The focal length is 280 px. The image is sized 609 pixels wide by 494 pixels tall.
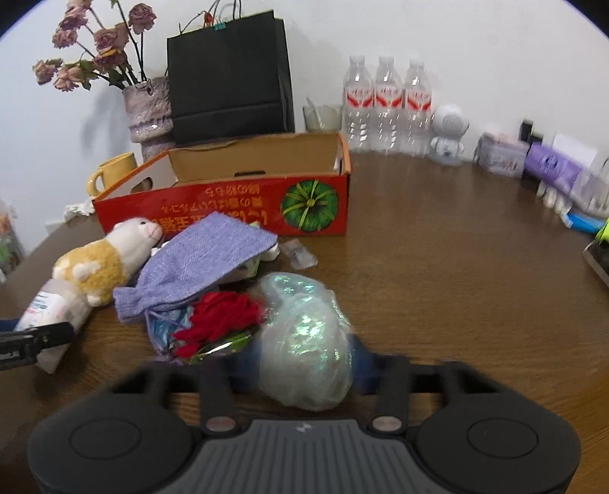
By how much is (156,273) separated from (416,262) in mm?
237

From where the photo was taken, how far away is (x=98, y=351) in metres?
0.19

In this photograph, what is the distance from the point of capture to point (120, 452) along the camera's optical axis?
39 millimetres

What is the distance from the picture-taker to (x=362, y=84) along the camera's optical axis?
1.571 feet

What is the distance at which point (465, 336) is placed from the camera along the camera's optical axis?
0.616 feet

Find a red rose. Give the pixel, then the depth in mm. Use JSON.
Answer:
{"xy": [225, 315], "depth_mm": 164}

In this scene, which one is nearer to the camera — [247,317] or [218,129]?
[247,317]

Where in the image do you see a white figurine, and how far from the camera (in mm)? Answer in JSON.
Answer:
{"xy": [449, 133], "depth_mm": 494}

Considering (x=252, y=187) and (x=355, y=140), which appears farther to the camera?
(x=355, y=140)

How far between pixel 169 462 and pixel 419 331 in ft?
0.63

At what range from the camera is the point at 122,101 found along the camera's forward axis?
1.897ft

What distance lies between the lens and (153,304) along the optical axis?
179 millimetres

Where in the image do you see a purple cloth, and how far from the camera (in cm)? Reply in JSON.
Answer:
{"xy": [198, 266], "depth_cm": 21.3}

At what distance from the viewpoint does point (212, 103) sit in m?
0.48

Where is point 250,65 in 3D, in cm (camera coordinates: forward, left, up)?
(42.8, 10.6, 39.9)

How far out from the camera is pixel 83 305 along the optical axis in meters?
0.21

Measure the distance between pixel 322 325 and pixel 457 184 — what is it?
0.44m

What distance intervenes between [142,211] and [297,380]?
290 mm

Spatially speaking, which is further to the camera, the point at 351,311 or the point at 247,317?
the point at 351,311

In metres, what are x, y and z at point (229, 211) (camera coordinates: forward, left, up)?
(0.291, 0.081, 0.066)
